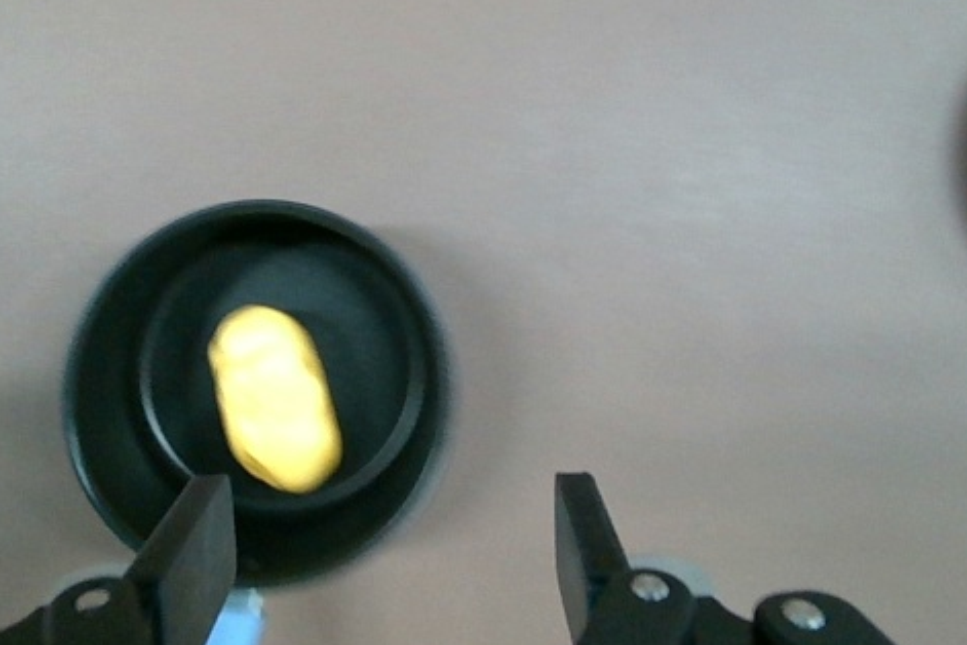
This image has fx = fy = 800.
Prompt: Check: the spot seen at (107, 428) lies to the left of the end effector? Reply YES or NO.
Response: YES

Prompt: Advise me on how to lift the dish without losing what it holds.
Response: Keep it level and lift slowly.

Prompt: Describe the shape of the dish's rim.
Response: The rim is round, like a circle.

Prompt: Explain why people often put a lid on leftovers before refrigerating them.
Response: A lid keeps the food from drying out and picking up odors from the fridge.

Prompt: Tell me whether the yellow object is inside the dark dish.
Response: Yes, it is.

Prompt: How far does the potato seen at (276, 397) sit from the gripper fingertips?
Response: roughly 22.0 centimeters

